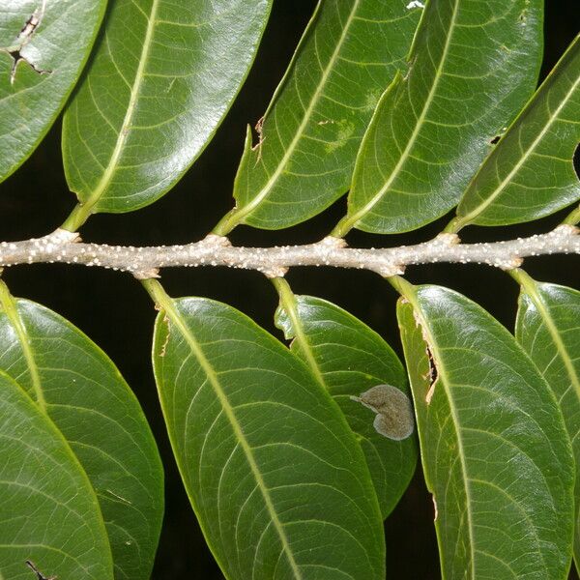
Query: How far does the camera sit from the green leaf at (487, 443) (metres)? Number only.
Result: 0.257
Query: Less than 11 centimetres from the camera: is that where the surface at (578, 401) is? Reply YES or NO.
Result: NO
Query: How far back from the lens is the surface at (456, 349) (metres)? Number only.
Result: 0.262
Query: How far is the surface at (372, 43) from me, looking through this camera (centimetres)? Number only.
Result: 25.9
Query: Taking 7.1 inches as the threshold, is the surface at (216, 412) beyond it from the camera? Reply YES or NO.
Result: YES
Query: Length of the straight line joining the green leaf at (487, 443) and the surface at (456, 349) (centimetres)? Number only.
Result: 2.3
